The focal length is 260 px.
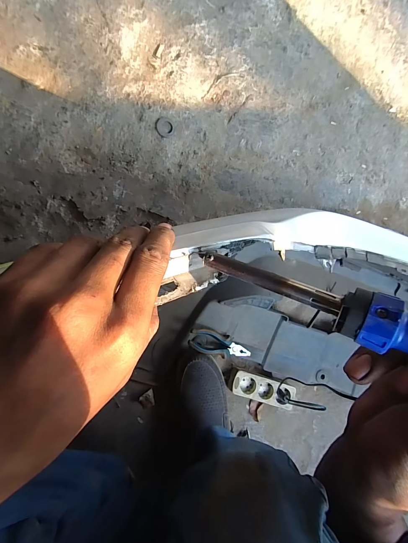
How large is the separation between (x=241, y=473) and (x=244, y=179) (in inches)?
22.65

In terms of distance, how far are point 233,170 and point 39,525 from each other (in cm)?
64.3

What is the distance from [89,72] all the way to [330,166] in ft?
2.008

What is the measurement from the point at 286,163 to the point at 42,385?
687 millimetres

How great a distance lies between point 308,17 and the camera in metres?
0.678

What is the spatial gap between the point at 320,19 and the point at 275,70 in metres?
0.192

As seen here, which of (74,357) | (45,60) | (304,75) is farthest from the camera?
(304,75)

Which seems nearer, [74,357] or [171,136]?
[74,357]

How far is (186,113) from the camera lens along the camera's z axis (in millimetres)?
621

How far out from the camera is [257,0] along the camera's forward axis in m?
0.660

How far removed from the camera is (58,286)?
0.387 ft

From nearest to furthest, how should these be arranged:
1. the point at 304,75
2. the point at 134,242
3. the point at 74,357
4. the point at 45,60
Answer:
the point at 74,357 → the point at 134,242 → the point at 45,60 → the point at 304,75

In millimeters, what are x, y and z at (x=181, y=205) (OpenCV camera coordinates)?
(-53, -154, 609)

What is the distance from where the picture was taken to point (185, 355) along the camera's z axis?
600 mm

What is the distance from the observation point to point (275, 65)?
0.665m

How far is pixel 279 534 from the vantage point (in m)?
0.163

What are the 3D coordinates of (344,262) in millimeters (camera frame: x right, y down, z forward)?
(327, -21, 615)

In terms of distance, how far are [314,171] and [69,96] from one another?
60.1 cm

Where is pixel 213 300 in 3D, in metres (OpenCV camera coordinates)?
(0.020, 0.065, 0.598)

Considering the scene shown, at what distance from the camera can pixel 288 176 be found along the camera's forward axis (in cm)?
65.0

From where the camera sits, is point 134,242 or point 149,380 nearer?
point 134,242

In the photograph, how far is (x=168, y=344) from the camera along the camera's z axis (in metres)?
0.607

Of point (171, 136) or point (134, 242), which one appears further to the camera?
point (171, 136)
